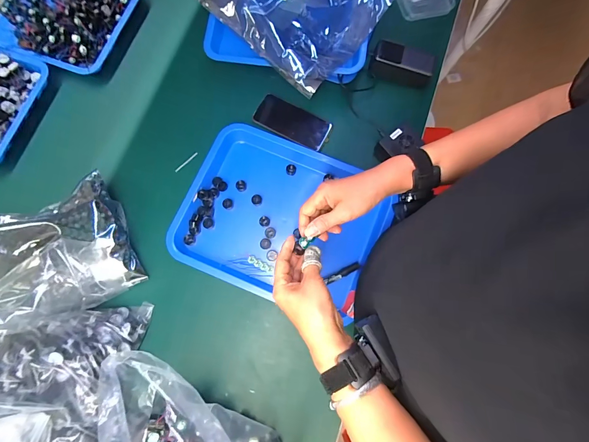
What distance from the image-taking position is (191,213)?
57.3 cm

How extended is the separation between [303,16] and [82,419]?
31.52 inches

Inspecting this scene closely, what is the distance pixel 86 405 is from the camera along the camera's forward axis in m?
0.439

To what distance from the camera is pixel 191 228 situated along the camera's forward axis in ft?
1.887

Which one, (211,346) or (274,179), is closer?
(211,346)

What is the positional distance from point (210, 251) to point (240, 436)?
31.7 centimetres

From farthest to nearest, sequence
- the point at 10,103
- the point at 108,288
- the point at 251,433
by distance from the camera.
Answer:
the point at 10,103
the point at 108,288
the point at 251,433

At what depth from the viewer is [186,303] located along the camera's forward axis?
568 millimetres

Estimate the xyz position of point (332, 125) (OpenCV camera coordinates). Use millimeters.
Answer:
(84, -210, 649)

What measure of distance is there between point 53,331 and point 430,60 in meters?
0.847

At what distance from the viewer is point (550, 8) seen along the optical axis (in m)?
1.187

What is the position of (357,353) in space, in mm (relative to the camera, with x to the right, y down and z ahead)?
(66, 139, 310)

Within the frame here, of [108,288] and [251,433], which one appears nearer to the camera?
[251,433]

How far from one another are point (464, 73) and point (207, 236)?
145.2cm

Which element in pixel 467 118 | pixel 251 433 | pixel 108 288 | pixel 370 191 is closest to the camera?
pixel 370 191

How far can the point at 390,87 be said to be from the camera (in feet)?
2.126

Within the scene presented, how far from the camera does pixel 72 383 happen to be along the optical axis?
447 mm

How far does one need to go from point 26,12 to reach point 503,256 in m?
0.972

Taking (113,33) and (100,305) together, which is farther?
(113,33)

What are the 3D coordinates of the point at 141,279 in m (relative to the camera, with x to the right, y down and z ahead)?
(-0.287, 0.110, 0.554)

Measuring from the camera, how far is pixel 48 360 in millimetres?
437

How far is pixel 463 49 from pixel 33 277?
1228mm

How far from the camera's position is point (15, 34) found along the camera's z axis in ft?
2.067
